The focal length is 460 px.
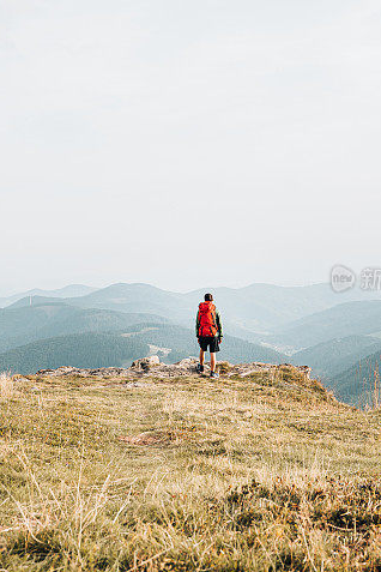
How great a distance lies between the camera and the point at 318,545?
4106mm

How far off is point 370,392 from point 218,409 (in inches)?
381

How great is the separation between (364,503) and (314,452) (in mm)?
5219

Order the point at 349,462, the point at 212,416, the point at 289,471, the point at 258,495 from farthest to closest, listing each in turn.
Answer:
the point at 212,416 → the point at 349,462 → the point at 289,471 → the point at 258,495

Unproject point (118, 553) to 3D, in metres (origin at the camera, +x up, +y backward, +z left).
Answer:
(-2.32, -3.94, 0.62)

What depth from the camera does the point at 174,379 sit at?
26629 millimetres

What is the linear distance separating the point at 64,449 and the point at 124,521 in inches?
228

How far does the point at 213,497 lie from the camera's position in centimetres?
591

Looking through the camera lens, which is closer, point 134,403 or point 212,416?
point 212,416

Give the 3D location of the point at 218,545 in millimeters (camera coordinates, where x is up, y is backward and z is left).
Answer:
(-2434, -4240, -266)

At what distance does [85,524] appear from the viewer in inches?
173

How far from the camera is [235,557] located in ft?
12.8

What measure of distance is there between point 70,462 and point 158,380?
1733 cm

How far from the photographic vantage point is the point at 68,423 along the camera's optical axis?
1273cm

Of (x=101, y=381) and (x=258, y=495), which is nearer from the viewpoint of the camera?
(x=258, y=495)

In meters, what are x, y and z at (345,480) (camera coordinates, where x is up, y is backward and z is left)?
(-2.92, -6.71, -2.30)

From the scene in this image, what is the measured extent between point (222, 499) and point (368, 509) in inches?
68.8

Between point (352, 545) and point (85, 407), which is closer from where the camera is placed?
point (352, 545)

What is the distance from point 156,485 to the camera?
6.61m

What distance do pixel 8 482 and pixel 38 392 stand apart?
1230 cm

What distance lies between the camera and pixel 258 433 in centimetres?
1283

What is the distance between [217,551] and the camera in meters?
4.06

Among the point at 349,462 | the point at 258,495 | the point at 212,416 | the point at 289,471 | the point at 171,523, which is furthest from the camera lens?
the point at 212,416
